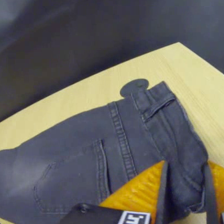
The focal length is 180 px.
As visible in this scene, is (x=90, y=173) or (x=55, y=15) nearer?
(x=90, y=173)

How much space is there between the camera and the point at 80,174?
18.8 cm

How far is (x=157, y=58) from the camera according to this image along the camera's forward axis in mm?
350

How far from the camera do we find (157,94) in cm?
23.7

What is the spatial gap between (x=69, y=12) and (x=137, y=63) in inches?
8.44

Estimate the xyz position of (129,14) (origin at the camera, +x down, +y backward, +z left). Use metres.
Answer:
(-0.249, -0.351, -0.020)

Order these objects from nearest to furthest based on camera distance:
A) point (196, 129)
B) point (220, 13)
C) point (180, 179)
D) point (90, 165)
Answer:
1. point (180, 179)
2. point (196, 129)
3. point (90, 165)
4. point (220, 13)

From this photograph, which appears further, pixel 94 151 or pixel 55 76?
pixel 55 76

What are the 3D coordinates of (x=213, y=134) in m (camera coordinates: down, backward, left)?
(0.028, -0.151, -0.096)

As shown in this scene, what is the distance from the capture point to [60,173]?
0.203m

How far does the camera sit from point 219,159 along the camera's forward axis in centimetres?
13.0

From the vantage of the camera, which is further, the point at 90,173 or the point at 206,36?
the point at 206,36

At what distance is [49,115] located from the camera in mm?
374

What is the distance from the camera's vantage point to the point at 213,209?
6.8 centimetres

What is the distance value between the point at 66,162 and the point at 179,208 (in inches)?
5.87

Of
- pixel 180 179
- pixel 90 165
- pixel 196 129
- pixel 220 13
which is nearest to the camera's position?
pixel 180 179

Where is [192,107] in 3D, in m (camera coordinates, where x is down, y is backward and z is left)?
(-0.005, -0.193, -0.094)

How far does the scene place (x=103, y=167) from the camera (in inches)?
7.16

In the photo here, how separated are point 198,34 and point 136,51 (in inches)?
6.65

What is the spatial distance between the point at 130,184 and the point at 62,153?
0.145 m

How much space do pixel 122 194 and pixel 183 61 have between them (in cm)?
27.9

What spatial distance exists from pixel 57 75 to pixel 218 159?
42.2 cm

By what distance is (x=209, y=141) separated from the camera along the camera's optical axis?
14.8cm
